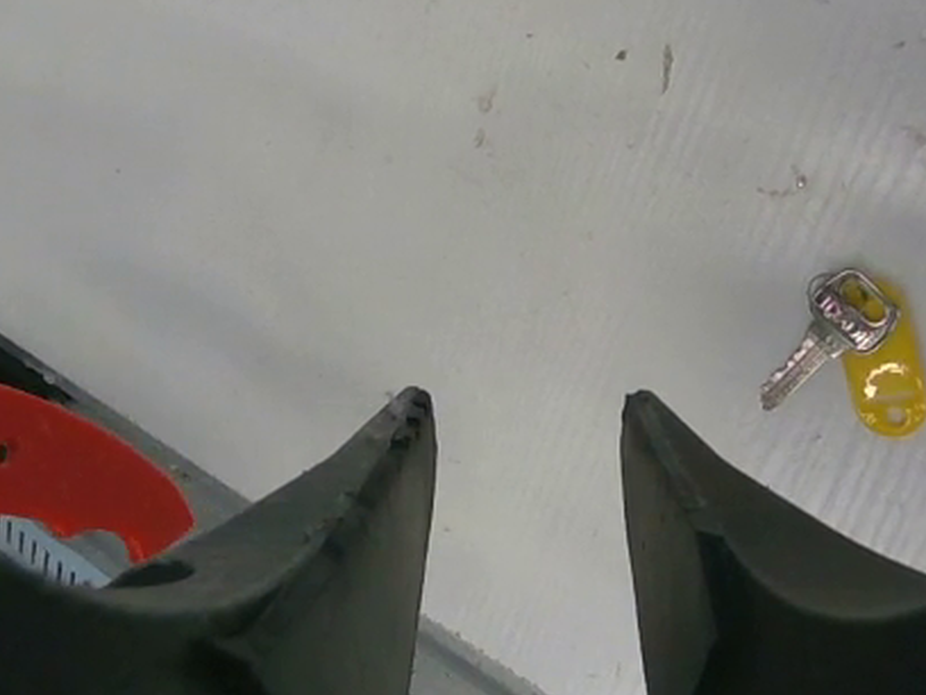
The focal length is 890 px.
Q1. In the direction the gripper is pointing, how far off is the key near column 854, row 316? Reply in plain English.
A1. The forward offset of the key near column 854, row 316 from the gripper's fingertips along the tool axis is 85 millimeters.

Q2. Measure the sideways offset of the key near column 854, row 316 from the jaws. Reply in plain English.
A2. The lateral move that lines the hand up with the key near column 854, row 316 is 97 millimeters right.

